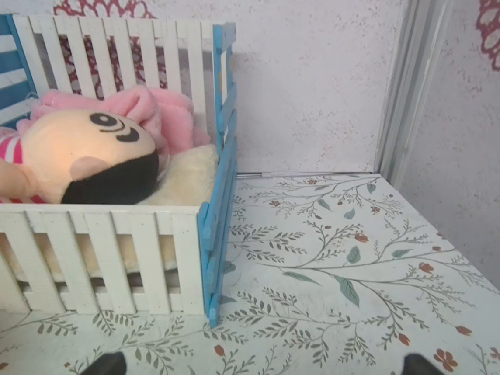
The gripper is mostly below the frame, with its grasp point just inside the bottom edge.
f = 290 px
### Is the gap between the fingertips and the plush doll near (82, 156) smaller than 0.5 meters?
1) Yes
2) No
1)

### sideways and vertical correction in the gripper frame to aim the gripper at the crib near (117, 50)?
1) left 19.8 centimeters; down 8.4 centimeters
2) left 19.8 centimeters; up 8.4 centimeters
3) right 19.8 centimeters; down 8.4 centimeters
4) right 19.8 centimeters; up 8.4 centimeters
2)

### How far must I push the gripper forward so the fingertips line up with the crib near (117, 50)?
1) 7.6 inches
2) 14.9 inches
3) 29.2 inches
2)

